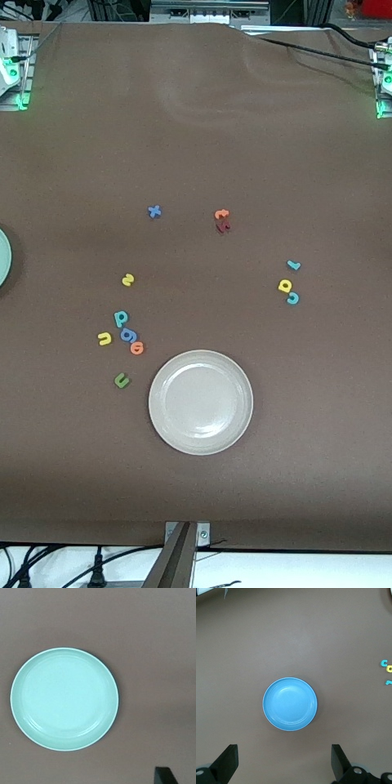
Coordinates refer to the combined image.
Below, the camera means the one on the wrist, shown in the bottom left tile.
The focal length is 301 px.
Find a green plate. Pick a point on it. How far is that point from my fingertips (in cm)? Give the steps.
Where the fingertips would meet: at (69, 773), depth: about 16.4 cm
Green plate: at (64, 700), depth: about 57.3 cm
Ahead = object depth - fingertip depth = 57.3 - 16.4 = 40.9 cm
Right of the fingertips: about -3.5 cm
Down from the fingertips: about 1.0 cm
Straight-line distance = sqrt(ahead^2 + right^2 + down^2) = sqrt(40.9^2 + (-3.5)^2 + 1.0^2) = 41.1 cm
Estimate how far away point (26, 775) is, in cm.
61.0
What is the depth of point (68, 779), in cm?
61.0
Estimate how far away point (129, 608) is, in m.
0.545
